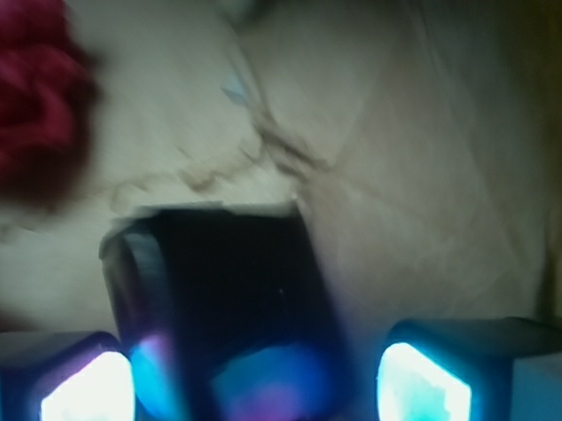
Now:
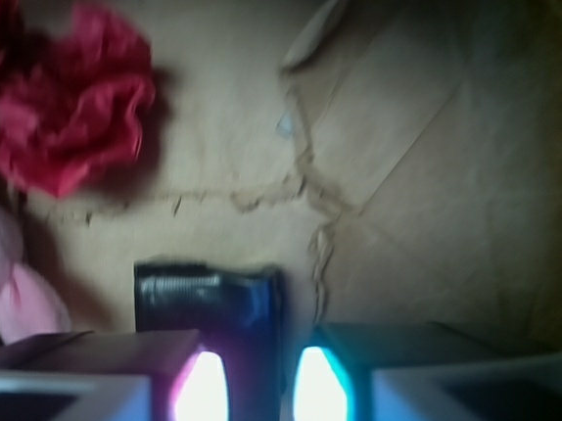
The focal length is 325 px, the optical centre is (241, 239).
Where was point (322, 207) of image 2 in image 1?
[290, 167]
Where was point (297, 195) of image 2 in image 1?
[258, 159]
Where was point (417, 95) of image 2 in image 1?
[367, 37]
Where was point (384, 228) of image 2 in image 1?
[365, 181]
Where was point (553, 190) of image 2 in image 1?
[531, 106]
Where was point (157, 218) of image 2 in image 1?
[91, 218]
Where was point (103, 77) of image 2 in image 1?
[8, 47]
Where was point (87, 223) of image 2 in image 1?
[2, 241]
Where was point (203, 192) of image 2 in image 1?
[145, 176]
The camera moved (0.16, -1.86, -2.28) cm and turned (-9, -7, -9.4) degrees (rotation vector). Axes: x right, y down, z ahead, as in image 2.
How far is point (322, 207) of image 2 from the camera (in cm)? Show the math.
Match in image 1: (290, 167)
Lens distortion: small
Corrected for the turn = (290, 167) rotated by (9, 7, 9.4) degrees = (351, 121)
Shift in y = 121 - 207 = -86 px
Pixels from centre = 121 - 239 = -118 px
Depth = (focal length * move down - pixels from centre * move ahead) / shift = (325 * (-1.86) - (-118) * (-2.28)) / (-86) = (-604.5 - 269.04) / (-86) = -873.54 / (-86) = 10.2 cm
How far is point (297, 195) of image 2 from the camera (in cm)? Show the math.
Match in image 1: (258, 159)
Lens distortion: small
Corrected for the turn = (258, 159) rotated by (9, 7, 9.4) degrees = (318, 108)
Shift in y = 108 - 195 = -87 px
Pixels from centre = 108 - 239 = -131 px
Depth = (focal length * move down - pixels from centre * move ahead) / shift = (325 * (-1.86) - (-131) * (-2.28)) / (-87) = (-604.5 - 298.68) / (-87) = -903.18 / (-87) = 10.4 cm
